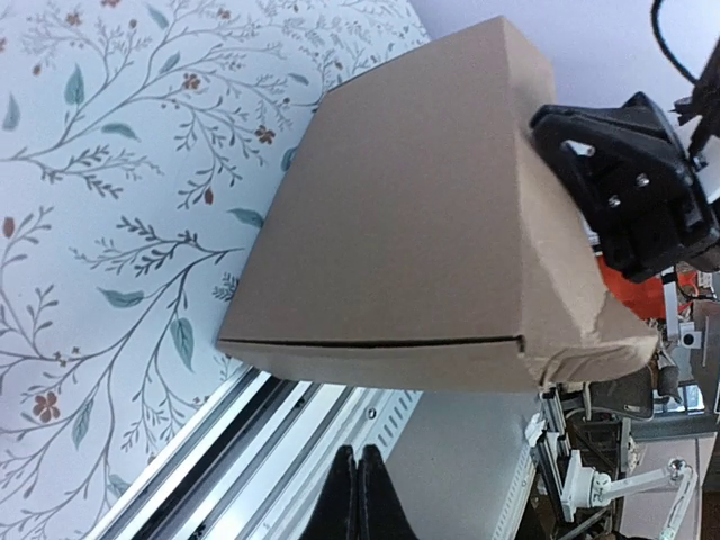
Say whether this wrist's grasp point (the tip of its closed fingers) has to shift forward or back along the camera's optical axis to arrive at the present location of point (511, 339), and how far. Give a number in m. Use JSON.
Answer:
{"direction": "forward", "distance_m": 0.019}

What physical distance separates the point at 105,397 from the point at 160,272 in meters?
0.081

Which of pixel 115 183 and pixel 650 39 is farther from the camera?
pixel 650 39

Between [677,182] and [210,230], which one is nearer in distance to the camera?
[677,182]

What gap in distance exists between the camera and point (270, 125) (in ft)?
0.969

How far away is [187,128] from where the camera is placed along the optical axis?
9.36 inches

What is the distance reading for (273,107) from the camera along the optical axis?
300 millimetres

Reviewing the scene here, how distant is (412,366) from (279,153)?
0.216 metres

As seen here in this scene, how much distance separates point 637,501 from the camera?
85.49 inches

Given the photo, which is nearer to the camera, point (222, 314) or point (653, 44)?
point (222, 314)

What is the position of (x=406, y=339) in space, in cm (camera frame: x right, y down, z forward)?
(1.9, 2.8, 13.8)

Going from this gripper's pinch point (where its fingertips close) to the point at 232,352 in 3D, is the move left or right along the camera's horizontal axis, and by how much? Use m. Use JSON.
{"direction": "left", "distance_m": 0.076}

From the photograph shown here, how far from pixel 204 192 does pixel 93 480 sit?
19.3 centimetres

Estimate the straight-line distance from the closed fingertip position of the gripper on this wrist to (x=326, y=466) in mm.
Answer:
208

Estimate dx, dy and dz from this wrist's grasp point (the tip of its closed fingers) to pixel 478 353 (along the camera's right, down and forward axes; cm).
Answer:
(4.1, -2.2, 2.9)

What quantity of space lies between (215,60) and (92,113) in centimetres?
11.4

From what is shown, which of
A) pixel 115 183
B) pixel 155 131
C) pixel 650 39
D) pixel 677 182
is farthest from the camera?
pixel 650 39

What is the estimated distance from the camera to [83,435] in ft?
0.510

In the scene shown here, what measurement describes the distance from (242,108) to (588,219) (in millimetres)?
254

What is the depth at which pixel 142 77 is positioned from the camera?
214 mm

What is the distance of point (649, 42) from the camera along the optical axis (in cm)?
46.0

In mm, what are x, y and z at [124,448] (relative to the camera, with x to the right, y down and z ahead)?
(-129, 103, 171)

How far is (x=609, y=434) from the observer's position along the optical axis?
2.646 m

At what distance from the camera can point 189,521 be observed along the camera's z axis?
0.608 feet

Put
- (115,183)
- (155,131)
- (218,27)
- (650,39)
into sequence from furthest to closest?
(650,39)
(218,27)
(155,131)
(115,183)

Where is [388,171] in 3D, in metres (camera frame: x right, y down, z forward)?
(0.018, -0.049, 0.201)

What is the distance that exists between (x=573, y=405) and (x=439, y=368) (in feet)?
6.993
